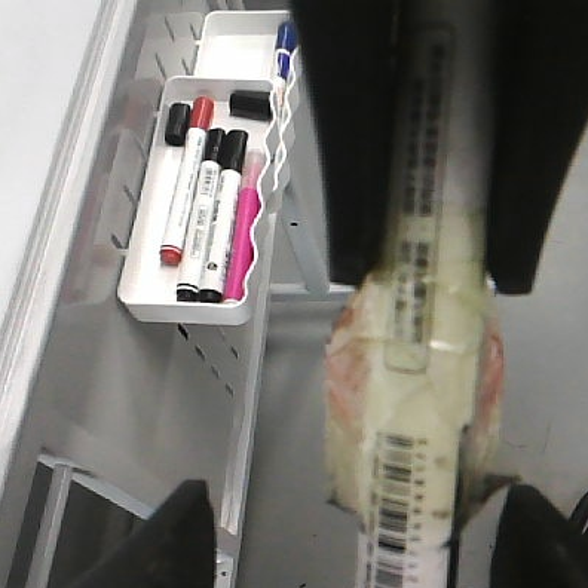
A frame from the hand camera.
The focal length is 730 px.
Straight-line range from the fingertips to the marker at column 401, row 564: 0.7 inches.
